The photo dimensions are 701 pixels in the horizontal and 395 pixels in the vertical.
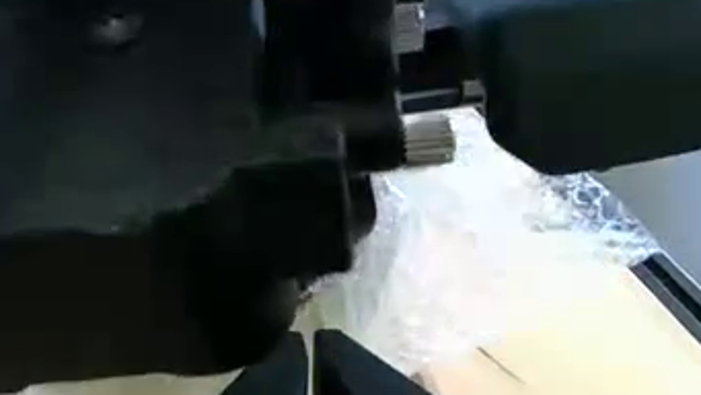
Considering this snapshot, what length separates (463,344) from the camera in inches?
10.09

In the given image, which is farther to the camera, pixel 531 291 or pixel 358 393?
pixel 531 291

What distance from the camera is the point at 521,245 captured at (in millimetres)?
300

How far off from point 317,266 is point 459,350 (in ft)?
0.60

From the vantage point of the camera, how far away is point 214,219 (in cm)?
7.5

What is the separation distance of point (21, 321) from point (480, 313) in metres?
0.21

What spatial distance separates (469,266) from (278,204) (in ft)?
0.72

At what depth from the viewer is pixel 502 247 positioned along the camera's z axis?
0.979 ft

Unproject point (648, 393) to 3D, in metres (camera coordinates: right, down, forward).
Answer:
(0.102, 0.069, 0.243)

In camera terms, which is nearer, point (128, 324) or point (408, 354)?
point (128, 324)

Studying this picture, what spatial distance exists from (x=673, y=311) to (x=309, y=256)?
0.763 ft

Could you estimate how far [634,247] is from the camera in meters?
0.30

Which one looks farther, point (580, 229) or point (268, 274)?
point (580, 229)

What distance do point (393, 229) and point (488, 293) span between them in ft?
0.17

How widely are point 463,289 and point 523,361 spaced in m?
0.04

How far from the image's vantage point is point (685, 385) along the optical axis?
0.25m

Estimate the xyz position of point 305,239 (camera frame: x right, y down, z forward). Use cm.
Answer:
(-0.6, 0.5, 8.0)

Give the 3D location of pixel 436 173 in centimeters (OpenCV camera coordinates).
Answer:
(4.1, -1.1, 33.8)

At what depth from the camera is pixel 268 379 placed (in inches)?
3.19

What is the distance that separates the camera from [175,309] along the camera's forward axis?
0.08m

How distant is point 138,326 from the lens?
8.0 cm
